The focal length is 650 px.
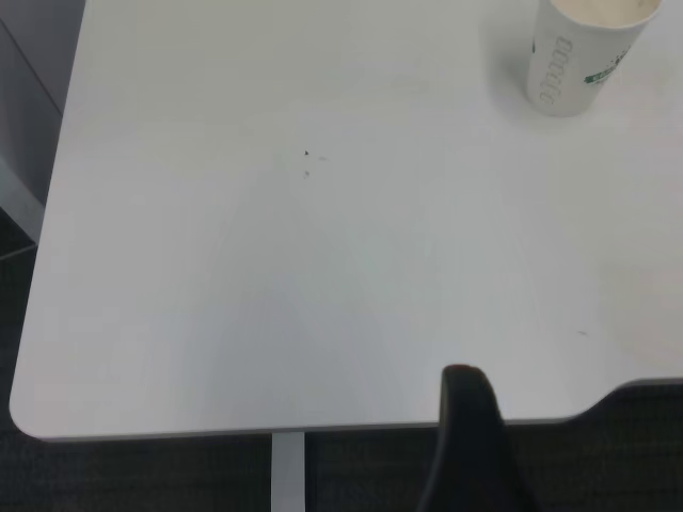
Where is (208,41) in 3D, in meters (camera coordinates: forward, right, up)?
(0.630, -0.134, 0.214)

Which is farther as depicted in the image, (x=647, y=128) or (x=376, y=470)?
(x=376, y=470)

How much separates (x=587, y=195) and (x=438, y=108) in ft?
0.492

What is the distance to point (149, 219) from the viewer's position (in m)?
0.550

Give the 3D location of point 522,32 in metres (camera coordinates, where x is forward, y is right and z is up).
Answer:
(0.619, 0.163, 0.218)

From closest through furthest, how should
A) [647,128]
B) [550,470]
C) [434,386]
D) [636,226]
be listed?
1. [434,386]
2. [636,226]
3. [647,128]
4. [550,470]

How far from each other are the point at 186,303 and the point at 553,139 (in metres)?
0.338

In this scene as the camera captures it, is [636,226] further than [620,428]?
No

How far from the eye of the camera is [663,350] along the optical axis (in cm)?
48.5

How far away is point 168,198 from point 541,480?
1.013 m

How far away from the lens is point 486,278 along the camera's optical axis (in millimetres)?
515

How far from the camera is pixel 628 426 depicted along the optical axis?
1.309 m

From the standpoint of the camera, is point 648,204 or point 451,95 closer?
point 648,204

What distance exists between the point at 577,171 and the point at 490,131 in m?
0.081

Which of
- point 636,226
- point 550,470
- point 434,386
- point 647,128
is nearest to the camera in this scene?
point 434,386

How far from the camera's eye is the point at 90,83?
2.011 ft

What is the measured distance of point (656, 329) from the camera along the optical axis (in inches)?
19.39

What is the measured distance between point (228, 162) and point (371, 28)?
0.196 metres

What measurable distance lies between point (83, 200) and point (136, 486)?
0.924m

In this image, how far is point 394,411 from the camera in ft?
1.554

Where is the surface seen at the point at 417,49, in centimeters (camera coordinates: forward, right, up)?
(61.5, 6.5, 20.1)

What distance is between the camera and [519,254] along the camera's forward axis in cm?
52.3

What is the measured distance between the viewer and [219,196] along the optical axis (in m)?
0.556
